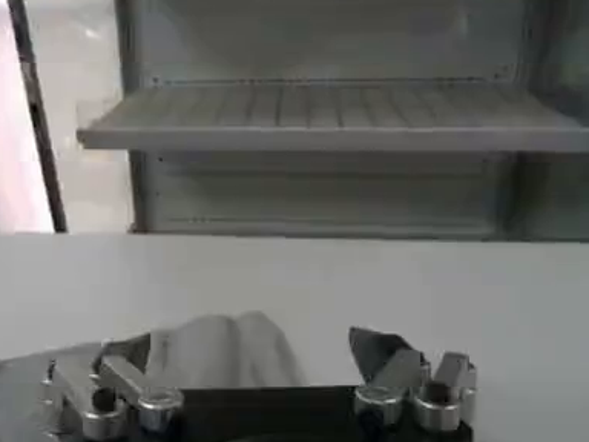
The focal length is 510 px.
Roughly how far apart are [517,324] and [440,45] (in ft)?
3.32

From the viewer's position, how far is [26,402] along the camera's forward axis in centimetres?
22.4

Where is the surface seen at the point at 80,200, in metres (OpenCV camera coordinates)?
(-0.464, -0.045, 1.058)

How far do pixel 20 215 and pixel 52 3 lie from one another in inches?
27.68

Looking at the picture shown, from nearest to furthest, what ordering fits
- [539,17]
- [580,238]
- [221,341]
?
[221,341] < [580,238] < [539,17]

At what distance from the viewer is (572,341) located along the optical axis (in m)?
0.28

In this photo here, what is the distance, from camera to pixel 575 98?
3.312 feet

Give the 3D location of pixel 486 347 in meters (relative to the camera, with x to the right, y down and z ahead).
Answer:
(0.099, 0.066, 0.273)

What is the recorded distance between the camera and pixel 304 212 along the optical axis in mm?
1321

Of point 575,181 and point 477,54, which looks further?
point 477,54

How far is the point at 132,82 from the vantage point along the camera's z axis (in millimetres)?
1213

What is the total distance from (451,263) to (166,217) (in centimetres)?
109.1

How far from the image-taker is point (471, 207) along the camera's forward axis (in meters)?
1.31

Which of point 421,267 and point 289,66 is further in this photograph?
point 289,66

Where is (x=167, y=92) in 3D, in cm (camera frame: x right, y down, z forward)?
(-28.7, -28.7, 112.8)

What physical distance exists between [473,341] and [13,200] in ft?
5.61

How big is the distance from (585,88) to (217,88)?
723 millimetres

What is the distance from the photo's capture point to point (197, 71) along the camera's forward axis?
1207 mm

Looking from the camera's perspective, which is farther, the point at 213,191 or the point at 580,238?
the point at 213,191

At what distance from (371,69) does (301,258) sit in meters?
0.94

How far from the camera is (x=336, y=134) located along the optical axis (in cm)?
88.1

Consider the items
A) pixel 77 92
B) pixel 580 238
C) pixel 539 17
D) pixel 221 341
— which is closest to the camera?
pixel 221 341

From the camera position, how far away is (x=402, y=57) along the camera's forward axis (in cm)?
119.0
